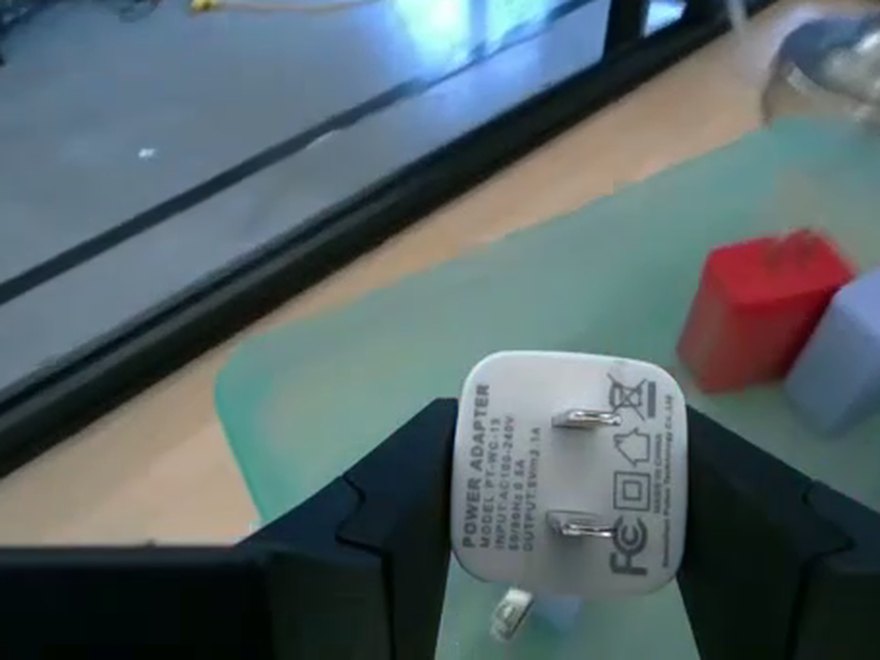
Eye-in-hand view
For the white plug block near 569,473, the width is 3.1 centimeters.
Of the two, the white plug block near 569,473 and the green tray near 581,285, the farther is the green tray.
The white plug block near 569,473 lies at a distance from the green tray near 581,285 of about 20.4 centimeters.
